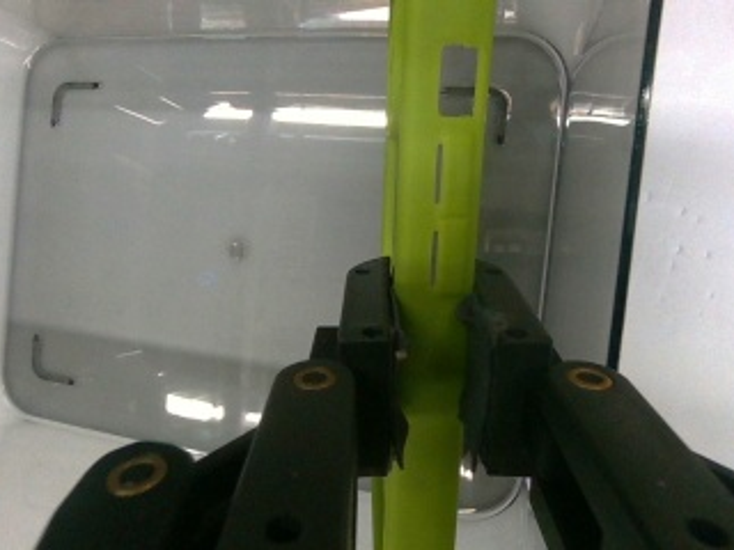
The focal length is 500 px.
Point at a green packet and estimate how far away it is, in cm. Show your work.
Position in the image: (436, 207)
Edges: (390, 271), (474, 277)
Size in the image = sqrt((474 - 390)^2 + (277 - 271)^2) = 84 px
Real size ≈ 1.5 cm
Distance from the camera = focal length * real size / size in the image = 500 * 1.5 / 84 = 8.9 cm
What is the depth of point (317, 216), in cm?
18.3
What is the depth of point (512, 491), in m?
0.166
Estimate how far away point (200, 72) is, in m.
0.194
